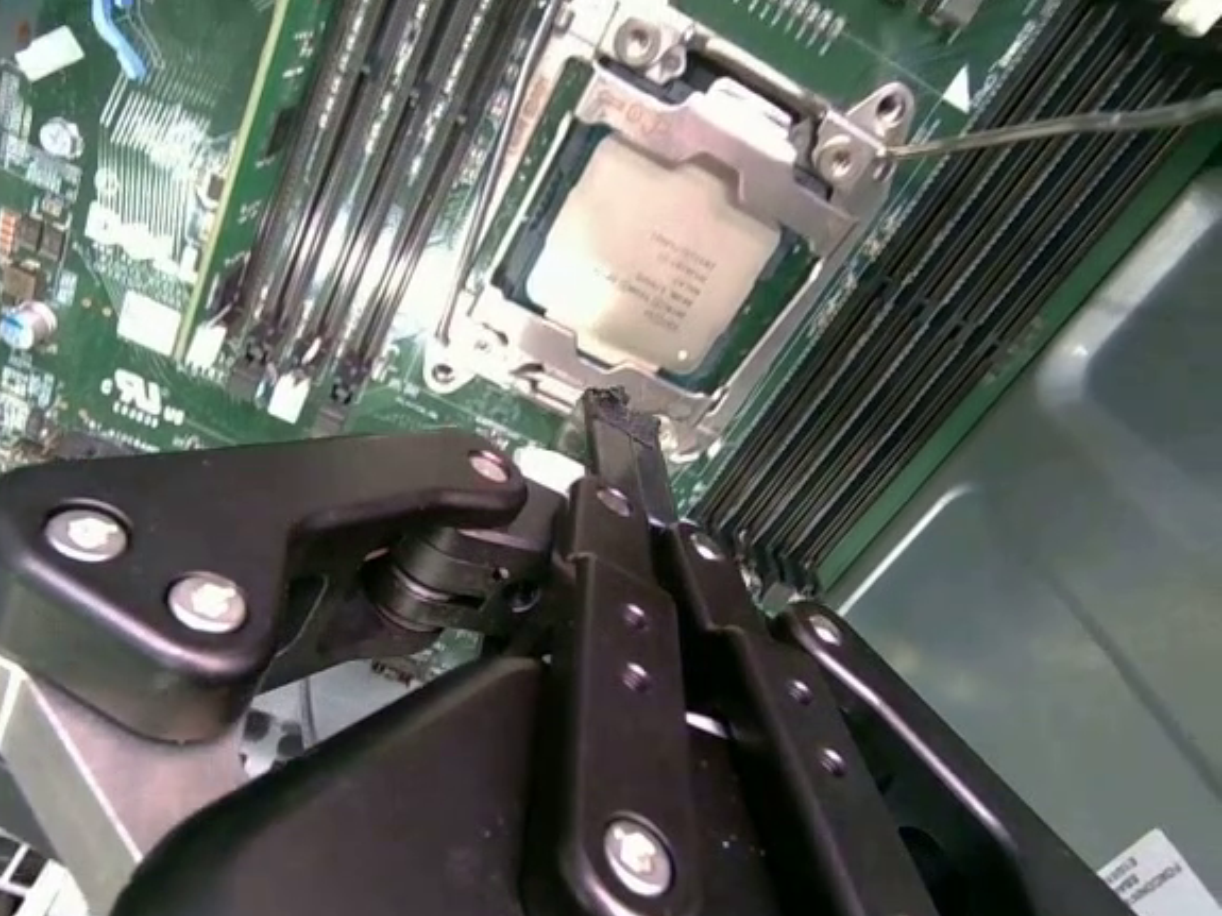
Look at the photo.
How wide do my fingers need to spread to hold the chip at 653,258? That'd be about 1.7 in.
